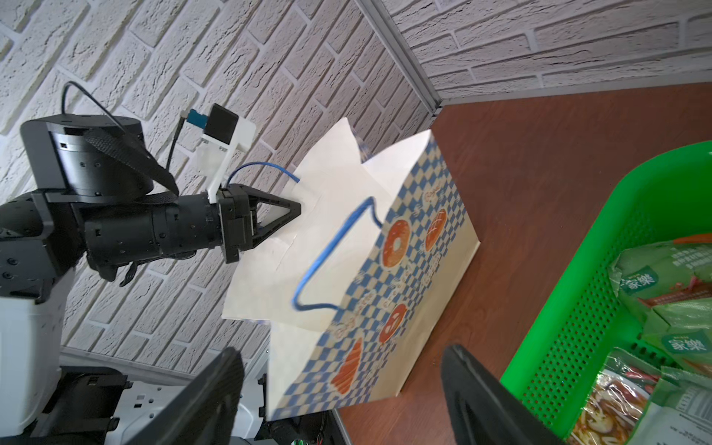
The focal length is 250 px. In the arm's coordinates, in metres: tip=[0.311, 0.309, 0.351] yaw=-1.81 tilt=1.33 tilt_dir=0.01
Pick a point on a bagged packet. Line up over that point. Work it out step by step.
Bagged packet: pixel (626, 381)
Going straight down, the gripper lands at: (565, 437)
Offset right in the picture ≈ 0.074 m
Offset up in the picture ≈ 0.035 m
Picture right, in the arm's axes = (cos(yaw), sin(yaw)) = (cos(-1.81), sin(-1.81)) = (-0.237, -0.972)
Picture up, in the arm's axes = (-sin(yaw), cos(yaw)) = (0.972, -0.237)
Move = offset right × picture right + offset up × picture up = 0.074 × (-0.237, -0.972) + 0.035 × (0.972, -0.237) = (0.016, -0.080) m
Target = tip + move = (0.311, 0.309) + (0.016, -0.080) = (0.327, 0.229) m
Length of the move = √(0.016² + (-0.080)²) = 0.082 m
Already lined up (within 0.02 m)? 0.082 ≥ 0.02, so no
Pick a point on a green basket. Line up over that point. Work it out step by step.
Green basket: pixel (589, 320)
Going straight down, the gripper lands at: (565, 437)
Offset right in the picture ≈ 0.075 m
Offset up in the picture ≈ 0.079 m
Picture right, in the arm's axes = (cos(yaw), sin(yaw)) = (cos(-1.81), sin(-1.81)) = (-0.237, -0.972)
Picture up, in the arm's axes = (-sin(yaw), cos(yaw)) = (0.972, -0.237)
Move = offset right × picture right + offset up × picture up = 0.075 × (-0.237, -0.972) + 0.079 × (0.972, -0.237) = (0.059, -0.092) m
Target = tip + move = (0.311, 0.309) + (0.059, -0.092) = (0.370, 0.217) m
Length of the move = √(0.059² + (-0.092)²) = 0.109 m
Already lined up (within 0.02 m)? 0.109 ≥ 0.02, so no
